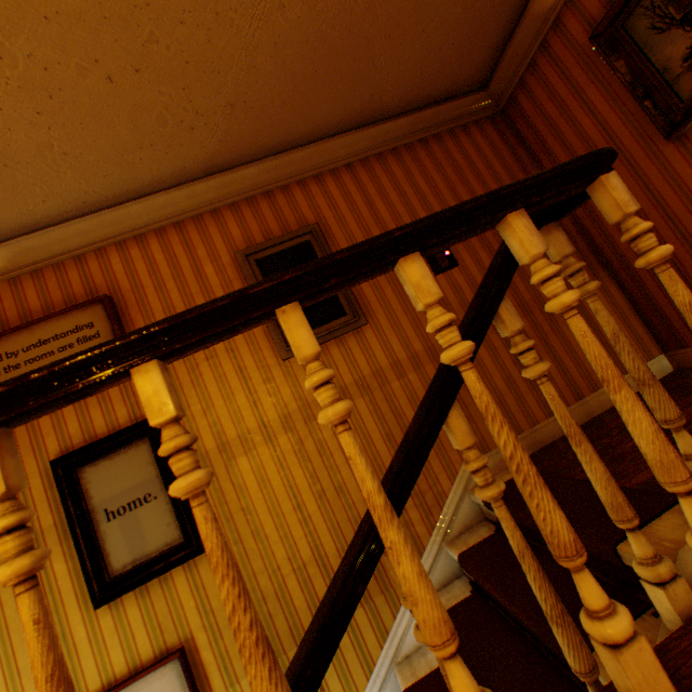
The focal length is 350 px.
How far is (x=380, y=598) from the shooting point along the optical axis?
7.87ft

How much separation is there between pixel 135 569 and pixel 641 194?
458 centimetres

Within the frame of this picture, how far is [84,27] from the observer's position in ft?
5.73

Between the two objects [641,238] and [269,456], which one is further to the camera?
[269,456]

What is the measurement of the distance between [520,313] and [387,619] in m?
2.59

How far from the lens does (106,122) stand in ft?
7.20

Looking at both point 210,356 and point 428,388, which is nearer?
point 428,388

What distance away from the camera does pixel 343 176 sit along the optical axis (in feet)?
10.5

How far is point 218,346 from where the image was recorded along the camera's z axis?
2.71 metres

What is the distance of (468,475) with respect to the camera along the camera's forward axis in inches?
104

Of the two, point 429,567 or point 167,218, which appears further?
point 167,218

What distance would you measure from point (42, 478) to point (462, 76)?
472 cm

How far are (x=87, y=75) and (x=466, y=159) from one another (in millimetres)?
3021

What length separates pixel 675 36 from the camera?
218 centimetres

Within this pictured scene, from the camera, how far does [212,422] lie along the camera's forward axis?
257cm

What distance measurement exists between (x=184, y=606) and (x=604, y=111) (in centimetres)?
473

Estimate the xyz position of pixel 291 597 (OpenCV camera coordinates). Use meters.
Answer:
(-0.37, 1.71, 2.35)

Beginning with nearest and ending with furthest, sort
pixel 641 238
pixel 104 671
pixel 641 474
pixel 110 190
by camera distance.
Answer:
pixel 641 238 < pixel 641 474 < pixel 104 671 < pixel 110 190

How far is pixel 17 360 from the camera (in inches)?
96.7

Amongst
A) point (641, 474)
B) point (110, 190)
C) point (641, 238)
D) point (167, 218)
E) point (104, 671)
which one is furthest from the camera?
point (167, 218)

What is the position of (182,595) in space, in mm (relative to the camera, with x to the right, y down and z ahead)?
(-1085, 1650, 2291)

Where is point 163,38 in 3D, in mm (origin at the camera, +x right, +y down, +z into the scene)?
(-1018, -1718, 1933)

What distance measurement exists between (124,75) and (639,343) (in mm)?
4329
